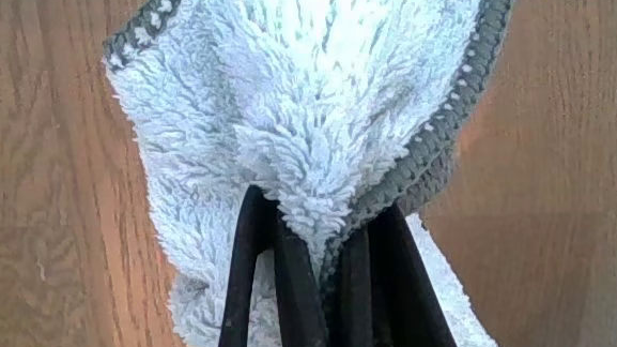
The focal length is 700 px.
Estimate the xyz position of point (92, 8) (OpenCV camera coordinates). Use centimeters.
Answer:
(-13.9, -10.4, 44.5)

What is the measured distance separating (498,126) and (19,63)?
1.063 ft

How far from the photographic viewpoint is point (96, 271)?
0.51 metres

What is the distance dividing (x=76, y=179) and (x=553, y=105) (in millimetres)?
332

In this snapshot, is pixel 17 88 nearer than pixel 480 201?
Yes

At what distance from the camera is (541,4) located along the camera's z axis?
1.528 ft

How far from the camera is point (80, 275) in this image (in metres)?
0.51

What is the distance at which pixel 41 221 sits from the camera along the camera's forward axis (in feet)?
1.61

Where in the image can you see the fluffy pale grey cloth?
(309, 57)

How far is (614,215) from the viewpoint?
0.52 metres

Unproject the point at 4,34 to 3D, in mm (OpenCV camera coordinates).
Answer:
(-197, -89, 445)

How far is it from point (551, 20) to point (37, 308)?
416 mm

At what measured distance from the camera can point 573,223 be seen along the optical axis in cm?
52.1

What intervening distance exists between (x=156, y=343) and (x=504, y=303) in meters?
0.27

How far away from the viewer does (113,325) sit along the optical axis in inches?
20.61

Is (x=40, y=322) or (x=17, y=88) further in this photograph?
(x=40, y=322)

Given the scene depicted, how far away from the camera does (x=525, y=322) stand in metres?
0.55
